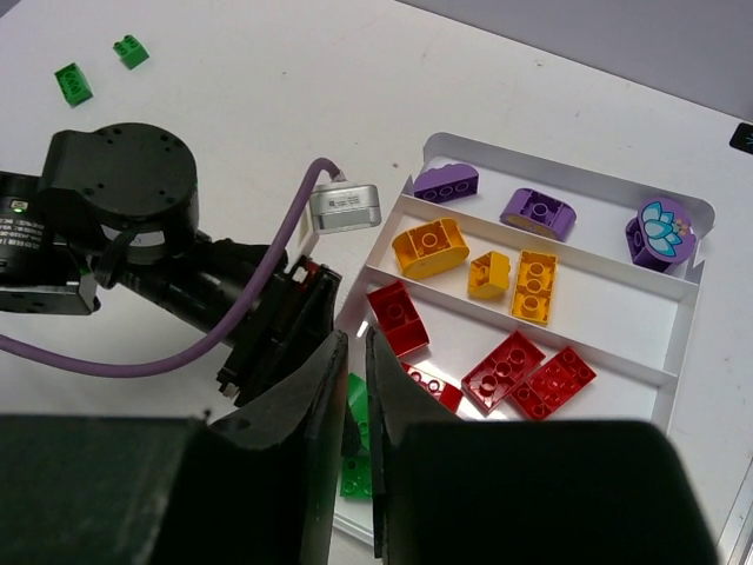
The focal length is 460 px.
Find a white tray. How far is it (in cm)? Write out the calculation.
Location: (624, 314)
Edges: (374, 247), (691, 323)
Span in pixels = √((691 - 374)² + (323 - 247)²) = 326 px
Actual span ≈ 27.2 cm
Distance from the camera = focal length · actual span / span in pixels = 460 · 27.2 / 326 = 38.4 cm
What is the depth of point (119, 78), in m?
0.616
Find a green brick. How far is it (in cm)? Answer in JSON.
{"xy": [132, 52], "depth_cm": 60.9}
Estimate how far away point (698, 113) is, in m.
0.466
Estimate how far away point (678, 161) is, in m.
0.448
